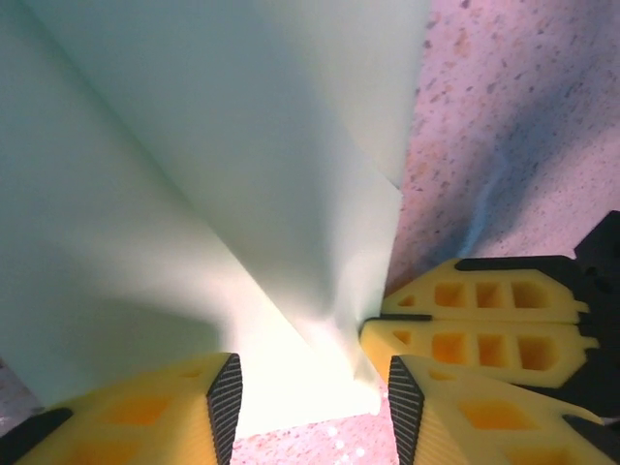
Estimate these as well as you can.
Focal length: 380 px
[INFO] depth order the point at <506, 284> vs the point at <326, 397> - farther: The point at <326, 397>
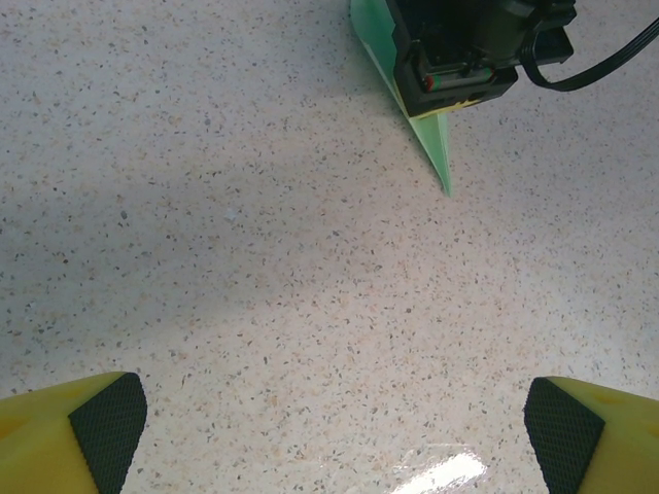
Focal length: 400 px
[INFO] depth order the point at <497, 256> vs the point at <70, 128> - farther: The point at <497, 256>
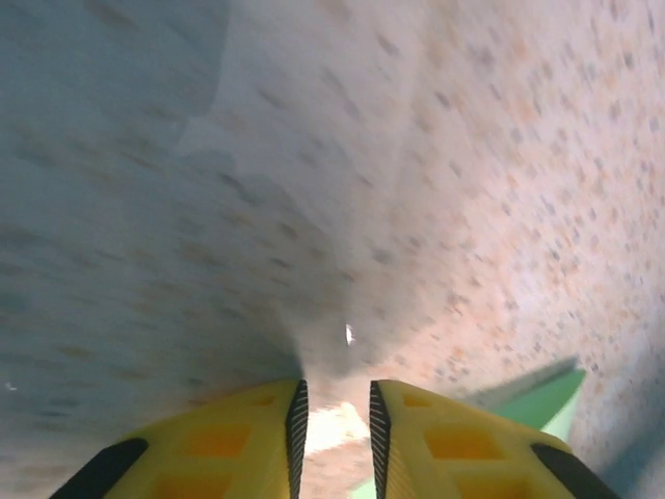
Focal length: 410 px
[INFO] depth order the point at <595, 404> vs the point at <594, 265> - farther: The point at <595, 404>
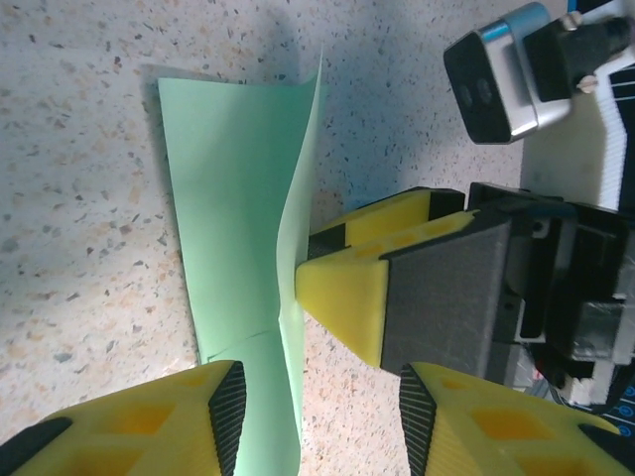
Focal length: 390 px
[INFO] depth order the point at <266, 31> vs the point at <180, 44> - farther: The point at <266, 31>
